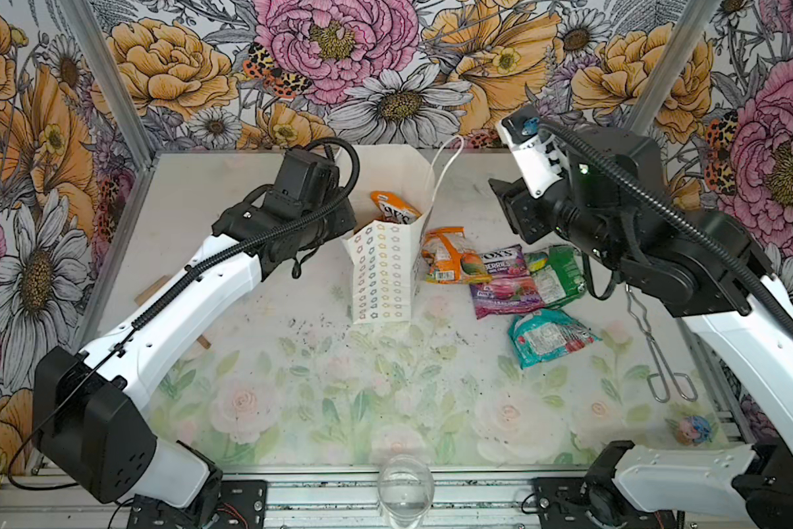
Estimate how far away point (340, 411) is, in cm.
85.1
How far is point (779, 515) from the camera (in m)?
0.429
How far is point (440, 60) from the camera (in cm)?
107.8
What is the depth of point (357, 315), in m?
0.930
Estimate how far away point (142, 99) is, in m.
1.153
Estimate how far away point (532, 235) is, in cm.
55.8
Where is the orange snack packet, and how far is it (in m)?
(448, 257), 0.978 m
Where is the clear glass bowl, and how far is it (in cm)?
(406, 484), 78.9 cm
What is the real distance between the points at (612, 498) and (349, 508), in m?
0.375
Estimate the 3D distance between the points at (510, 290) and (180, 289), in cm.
66.0
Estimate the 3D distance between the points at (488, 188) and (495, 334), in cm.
36.9
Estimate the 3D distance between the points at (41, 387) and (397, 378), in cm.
58.9
